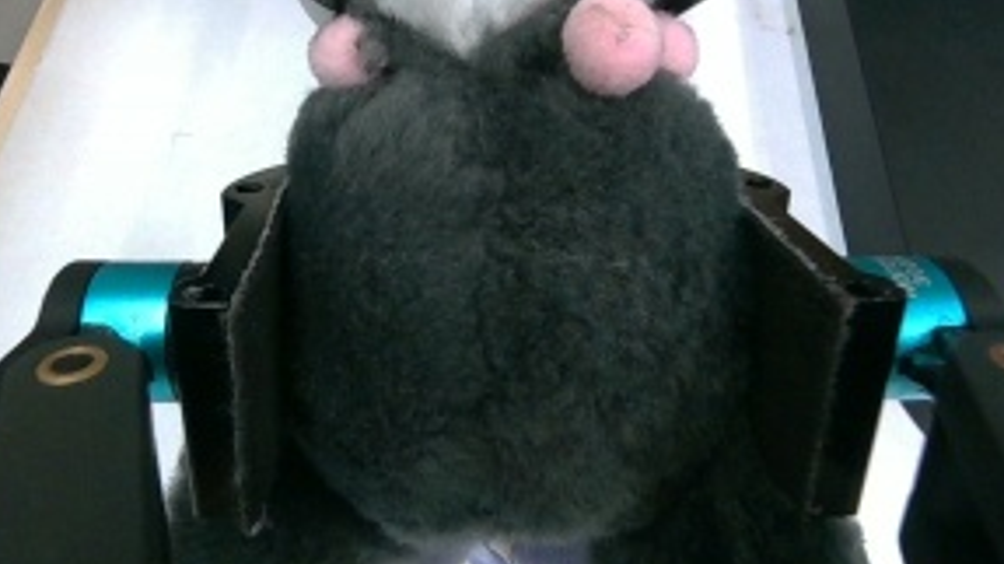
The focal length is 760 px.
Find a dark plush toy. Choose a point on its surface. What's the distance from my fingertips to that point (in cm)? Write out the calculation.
Where the fingertips would meet: at (476, 235), depth ≈ 11.2 cm
Dark plush toy: at (515, 380), depth ≈ 6.2 cm
Forward = object depth - fingertip depth = 6.2 - 11.2 = -5.0 cm
Right of the fingertips ≈ -0.1 cm
Down from the fingertips ≈ 0.9 cm
Straight-line distance = sqrt(forward^2 + right^2 + down^2) = sqrt((-5.0)^2 + (-0.1)^2 + 0.9^2) = 5.1 cm
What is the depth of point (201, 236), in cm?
25.2
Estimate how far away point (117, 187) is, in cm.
25.8
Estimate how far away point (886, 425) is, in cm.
23.8
